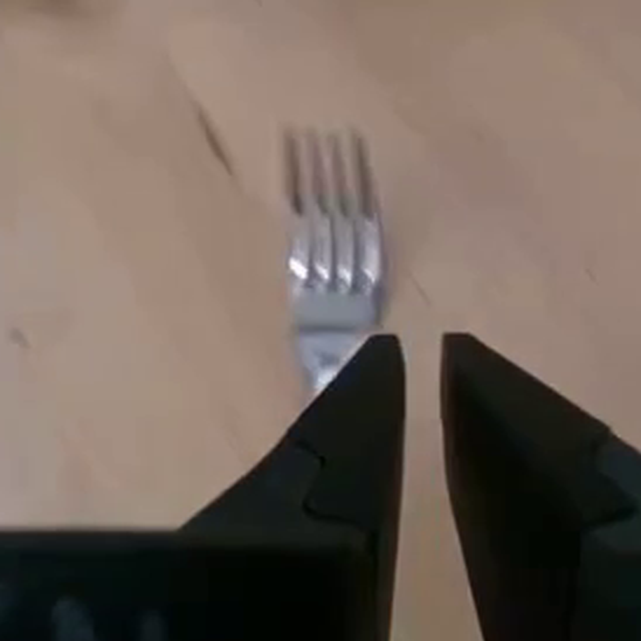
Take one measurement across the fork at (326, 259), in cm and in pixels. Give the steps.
Actual span ≈ 2.8 cm
Opposite edges: (288, 261), (384, 257)
Apparent span = sqrt((384 - 288)^2 + (261 - 257)^2) = 96 px
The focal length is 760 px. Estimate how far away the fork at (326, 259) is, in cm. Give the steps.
Distance = focal length * actual span / apparent span = 760 * 2.8 / 96 = 22.2 cm
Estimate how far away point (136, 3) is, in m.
0.26
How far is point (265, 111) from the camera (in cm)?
23.2
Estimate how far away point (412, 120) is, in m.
0.21
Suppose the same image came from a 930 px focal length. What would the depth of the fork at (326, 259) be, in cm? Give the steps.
Distance = focal length * actual span / apparent span = 930 * 2.8 / 96 = 27.1 cm
